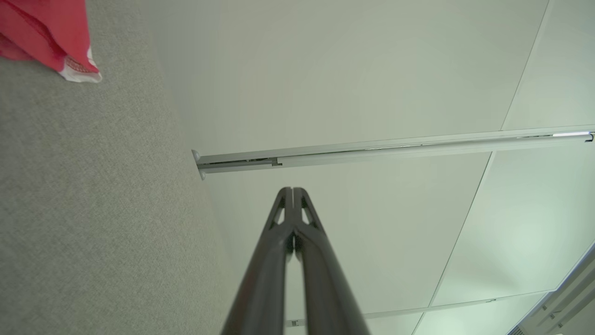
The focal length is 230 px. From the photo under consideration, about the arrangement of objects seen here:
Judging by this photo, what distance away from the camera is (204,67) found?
0.60m

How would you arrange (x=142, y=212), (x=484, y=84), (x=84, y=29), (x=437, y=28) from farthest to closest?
(x=484, y=84) → (x=437, y=28) → (x=142, y=212) → (x=84, y=29)

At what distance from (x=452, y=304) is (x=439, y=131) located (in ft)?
3.17

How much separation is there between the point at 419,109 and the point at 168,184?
71.9 centimetres

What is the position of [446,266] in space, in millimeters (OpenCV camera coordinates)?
(667, 394, 1004)

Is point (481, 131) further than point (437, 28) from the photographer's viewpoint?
Yes

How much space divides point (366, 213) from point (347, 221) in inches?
3.13

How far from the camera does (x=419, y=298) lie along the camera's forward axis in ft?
3.80

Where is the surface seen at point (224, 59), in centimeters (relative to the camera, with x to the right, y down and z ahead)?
(-19.5, -31.6, 59.8)

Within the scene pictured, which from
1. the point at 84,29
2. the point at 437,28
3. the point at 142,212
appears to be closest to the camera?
the point at 84,29

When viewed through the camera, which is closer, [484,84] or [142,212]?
[142,212]

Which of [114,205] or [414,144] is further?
[414,144]

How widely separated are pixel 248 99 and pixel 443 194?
2.500ft

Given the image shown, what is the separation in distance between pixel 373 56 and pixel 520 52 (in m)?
0.43

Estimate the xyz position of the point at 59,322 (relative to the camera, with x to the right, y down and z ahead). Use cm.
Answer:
(-15.2, 9.2, 13.4)

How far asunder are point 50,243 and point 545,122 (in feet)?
3.69

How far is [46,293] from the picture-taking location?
0.13 meters

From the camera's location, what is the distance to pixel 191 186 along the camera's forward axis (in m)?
0.36

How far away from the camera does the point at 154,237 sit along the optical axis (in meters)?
0.24

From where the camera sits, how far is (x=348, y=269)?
1.01 metres

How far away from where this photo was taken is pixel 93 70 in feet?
0.60

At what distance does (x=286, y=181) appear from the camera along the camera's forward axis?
802 millimetres

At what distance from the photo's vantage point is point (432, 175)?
793 mm
